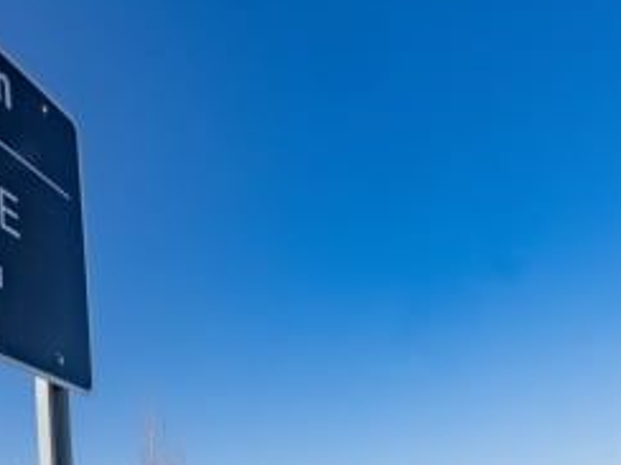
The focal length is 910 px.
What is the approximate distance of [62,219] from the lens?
2.91 meters

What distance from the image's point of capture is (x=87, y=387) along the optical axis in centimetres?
287

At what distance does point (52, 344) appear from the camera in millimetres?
2685

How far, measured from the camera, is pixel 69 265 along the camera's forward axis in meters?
2.89

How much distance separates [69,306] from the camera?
9.36ft

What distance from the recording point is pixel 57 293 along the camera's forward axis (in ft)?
9.12

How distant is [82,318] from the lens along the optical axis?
2.93 metres

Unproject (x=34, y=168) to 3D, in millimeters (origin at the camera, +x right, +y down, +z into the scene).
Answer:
(-820, -183, 2804)

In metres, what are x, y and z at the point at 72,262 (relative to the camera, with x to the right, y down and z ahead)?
(-0.74, 0.10, 2.92)

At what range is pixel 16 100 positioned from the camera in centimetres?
278

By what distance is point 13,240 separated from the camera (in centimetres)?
257
